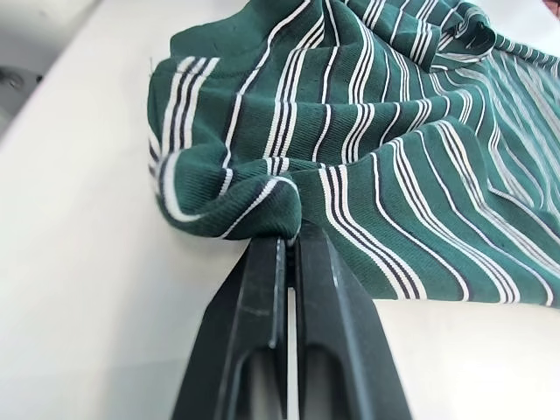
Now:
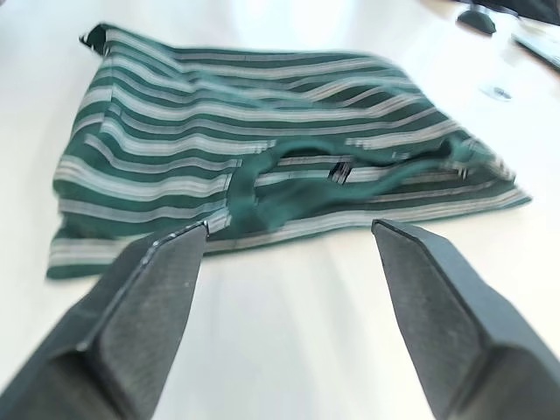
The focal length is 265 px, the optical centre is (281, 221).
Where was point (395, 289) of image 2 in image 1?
on the gripper
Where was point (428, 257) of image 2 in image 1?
on the gripper
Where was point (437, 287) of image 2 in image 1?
on the gripper
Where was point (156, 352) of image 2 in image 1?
on the gripper
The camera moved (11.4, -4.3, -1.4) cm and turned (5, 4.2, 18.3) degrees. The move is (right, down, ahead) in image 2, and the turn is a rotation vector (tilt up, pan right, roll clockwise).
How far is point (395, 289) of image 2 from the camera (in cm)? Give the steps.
Same point in image 1: it moves with the camera, so can't triangulate
Depth by eye ~ 8.4 cm
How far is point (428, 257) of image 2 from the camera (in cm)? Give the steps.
Same point in image 1: it moves with the camera, so can't triangulate
Depth by eye ~ 6.5 cm
